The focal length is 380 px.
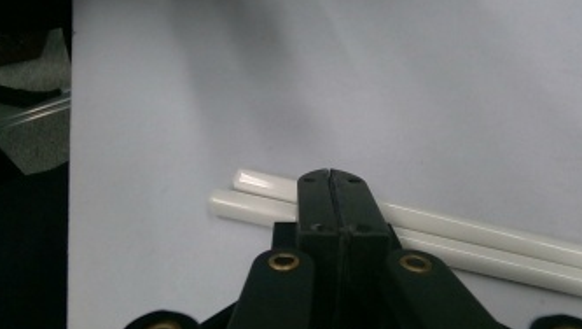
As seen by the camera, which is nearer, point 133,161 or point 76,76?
point 133,161

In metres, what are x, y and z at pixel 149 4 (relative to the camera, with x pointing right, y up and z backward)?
(-0.073, 0.083, -0.198)

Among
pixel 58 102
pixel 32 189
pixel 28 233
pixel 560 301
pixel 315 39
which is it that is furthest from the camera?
pixel 58 102

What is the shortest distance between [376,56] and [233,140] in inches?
2.62

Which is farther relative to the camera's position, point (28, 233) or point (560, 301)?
point (28, 233)

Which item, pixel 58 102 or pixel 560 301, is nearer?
pixel 560 301

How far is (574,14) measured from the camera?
0.487ft

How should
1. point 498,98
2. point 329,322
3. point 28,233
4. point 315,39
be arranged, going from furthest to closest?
point 28,233 → point 315,39 → point 498,98 → point 329,322

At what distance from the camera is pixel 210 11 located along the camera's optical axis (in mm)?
186

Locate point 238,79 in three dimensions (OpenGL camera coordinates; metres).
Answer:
(-0.022, 0.035, -0.158)

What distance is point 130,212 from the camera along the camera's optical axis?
132mm

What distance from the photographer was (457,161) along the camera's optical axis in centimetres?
12.3

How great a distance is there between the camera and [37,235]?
0.205 metres

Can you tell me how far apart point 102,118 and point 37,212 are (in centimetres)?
9.9

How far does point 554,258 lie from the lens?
10.3cm

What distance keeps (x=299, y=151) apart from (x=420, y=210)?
4.6cm

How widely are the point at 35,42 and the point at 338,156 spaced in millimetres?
1442

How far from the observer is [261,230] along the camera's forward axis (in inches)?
4.69

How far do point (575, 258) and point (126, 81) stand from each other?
0.175m

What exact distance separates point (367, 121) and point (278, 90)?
0.126ft

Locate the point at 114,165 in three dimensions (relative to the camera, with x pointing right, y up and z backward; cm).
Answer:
(-6.7, 0.0, -14.4)

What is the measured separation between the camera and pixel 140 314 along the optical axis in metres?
0.112

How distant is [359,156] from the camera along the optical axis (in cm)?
13.0
